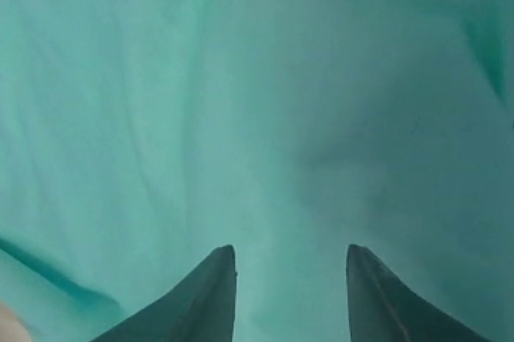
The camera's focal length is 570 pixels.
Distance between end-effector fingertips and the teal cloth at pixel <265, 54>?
6.3 centimetres.
